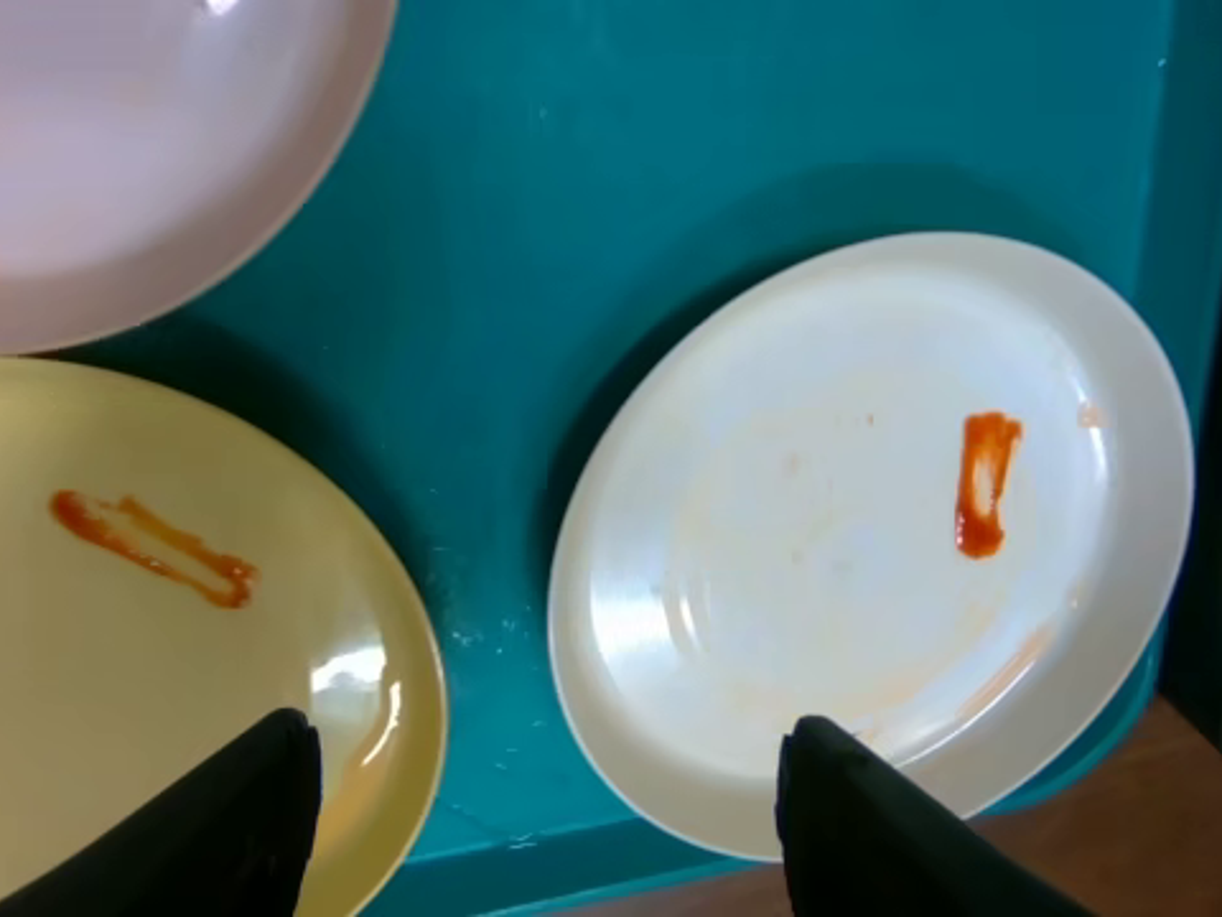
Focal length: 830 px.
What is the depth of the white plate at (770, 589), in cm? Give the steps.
Physical size ≈ 18.2 cm
Edge pixels: (550, 610), (1189, 467)
Apparent size = √((1189 − 550)² + (610 − 467)²) = 655 px
Depth = focal length × physical size ÷ apparent size = 830 × 18.2 ÷ 655 = 23.1 cm
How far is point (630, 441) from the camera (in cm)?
20.9
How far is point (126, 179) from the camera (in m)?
0.176
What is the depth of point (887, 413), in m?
0.226
